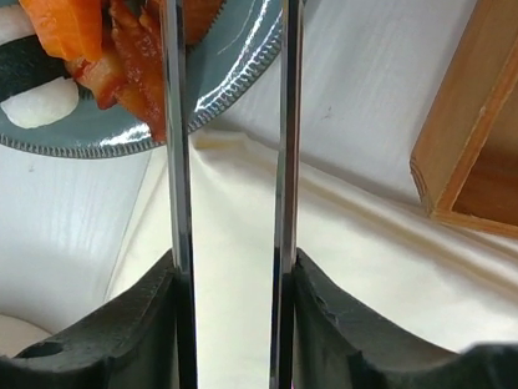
Would pushing the black-and-white roll toward the gripper mean moving it rightward in the camera's view? Return JSON. -> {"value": "yes"}
Should a person facing the camera turn left to look at the black-and-white roll? Return JSON. -> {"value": "no"}
